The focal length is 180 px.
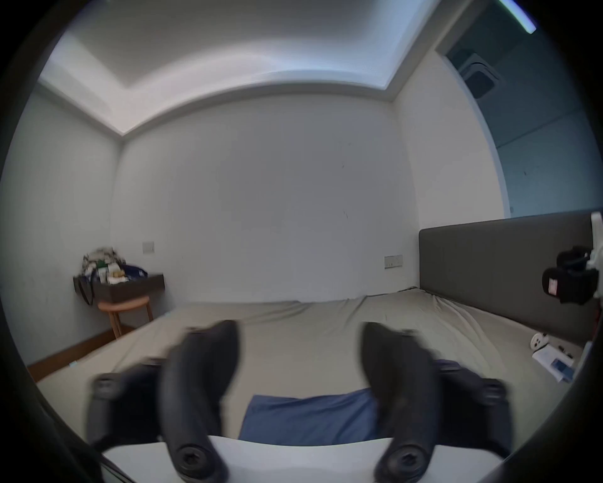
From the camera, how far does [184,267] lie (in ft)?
4.297

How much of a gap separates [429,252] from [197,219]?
1.875m

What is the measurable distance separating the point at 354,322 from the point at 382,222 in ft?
2.711

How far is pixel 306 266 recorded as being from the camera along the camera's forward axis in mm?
1328

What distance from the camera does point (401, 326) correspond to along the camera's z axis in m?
0.755

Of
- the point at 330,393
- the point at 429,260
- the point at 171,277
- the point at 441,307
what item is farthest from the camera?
the point at 171,277

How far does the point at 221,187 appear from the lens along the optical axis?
132.1 centimetres

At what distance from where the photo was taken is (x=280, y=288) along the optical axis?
1.323 metres

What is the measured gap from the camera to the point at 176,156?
1.311m

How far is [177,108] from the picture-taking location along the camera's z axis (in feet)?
3.807

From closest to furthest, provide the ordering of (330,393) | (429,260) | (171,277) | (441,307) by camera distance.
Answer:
(330,393) → (441,307) → (429,260) → (171,277)

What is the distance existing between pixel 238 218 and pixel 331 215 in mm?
718

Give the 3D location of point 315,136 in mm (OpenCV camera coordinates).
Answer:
(117, -896, 1337)

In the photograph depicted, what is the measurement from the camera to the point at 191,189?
1.316m

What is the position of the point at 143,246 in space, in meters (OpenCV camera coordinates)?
(-1.533, 0.039, 1.295)

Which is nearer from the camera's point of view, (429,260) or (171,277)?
(429,260)

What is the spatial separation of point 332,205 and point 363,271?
0.565 m

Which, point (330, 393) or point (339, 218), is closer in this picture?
point (330, 393)

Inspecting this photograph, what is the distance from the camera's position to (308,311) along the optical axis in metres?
1.126

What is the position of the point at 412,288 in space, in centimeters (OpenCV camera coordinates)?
(96.1, 39.6, 133.5)

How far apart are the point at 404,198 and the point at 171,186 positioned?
207.9 cm

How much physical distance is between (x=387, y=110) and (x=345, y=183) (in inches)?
39.96

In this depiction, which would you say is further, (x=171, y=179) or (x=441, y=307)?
(x=171, y=179)
